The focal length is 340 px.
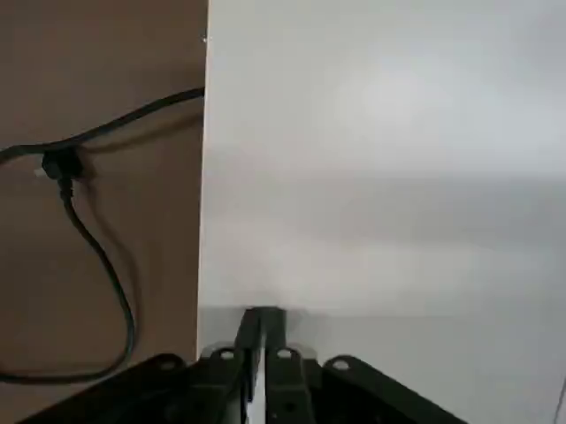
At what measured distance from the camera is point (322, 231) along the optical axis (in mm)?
144

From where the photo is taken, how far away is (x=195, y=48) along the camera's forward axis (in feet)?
1.07

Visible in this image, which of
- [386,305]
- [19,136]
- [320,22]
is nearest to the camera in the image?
[320,22]

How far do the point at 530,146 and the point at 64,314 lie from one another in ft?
1.47

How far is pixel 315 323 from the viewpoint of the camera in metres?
0.15

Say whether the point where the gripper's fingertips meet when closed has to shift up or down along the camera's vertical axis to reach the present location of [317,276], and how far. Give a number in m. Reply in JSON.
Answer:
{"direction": "up", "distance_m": 0.025}

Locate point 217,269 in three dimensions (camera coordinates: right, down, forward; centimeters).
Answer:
(-2.9, 2.3, 14.8)

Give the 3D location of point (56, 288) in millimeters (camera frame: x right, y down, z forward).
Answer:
(-253, 79, 377)

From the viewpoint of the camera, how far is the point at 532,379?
161mm

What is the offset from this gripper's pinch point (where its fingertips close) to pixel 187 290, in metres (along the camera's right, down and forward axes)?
(-0.098, 0.030, 0.222)

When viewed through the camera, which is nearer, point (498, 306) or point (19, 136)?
point (498, 306)

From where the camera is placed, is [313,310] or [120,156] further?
[120,156]

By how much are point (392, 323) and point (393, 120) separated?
0.09 metres

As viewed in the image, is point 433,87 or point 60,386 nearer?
point 433,87

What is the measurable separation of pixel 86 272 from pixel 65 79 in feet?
0.65

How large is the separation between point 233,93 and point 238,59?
0.50 inches

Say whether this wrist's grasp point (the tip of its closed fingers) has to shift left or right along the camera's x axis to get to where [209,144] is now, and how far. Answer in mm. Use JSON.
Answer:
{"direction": "left", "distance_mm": 22}

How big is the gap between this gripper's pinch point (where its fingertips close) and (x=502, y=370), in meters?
0.11

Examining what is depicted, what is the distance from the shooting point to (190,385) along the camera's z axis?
0.287ft

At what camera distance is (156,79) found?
0.33 m

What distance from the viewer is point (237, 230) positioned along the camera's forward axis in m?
0.14

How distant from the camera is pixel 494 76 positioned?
0.435 feet

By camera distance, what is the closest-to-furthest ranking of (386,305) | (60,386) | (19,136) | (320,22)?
(320,22) < (386,305) < (19,136) < (60,386)

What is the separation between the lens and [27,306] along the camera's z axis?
381 millimetres

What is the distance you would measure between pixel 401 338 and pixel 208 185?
110 millimetres

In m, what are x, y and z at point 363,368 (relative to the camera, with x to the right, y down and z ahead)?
(0.023, 0.045, 0.100)

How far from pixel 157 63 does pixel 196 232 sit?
17.2 centimetres
